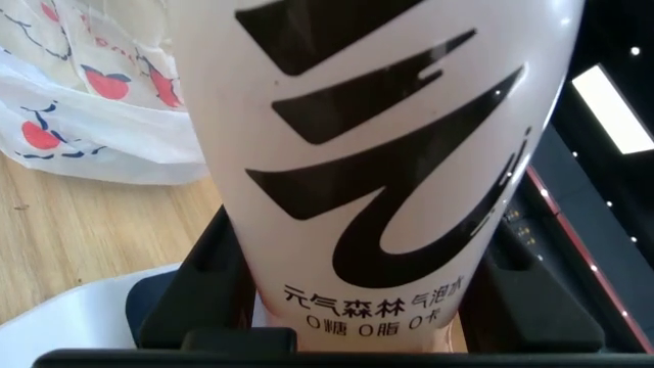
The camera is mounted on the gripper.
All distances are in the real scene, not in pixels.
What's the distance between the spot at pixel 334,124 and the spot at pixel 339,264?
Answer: The distance separating the spot at pixel 334,124 and the spot at pixel 339,264 is roughly 1.1 inches.
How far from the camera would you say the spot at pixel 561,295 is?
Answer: The photo places the spot at pixel 561,295 at a depth of 2.8 inches.
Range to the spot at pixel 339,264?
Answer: From where the picture was taken, the spot at pixel 339,264 is about 2.6 inches away.
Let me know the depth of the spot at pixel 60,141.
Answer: The estimated depth of the spot at pixel 60,141 from the camera is 6.3 inches.
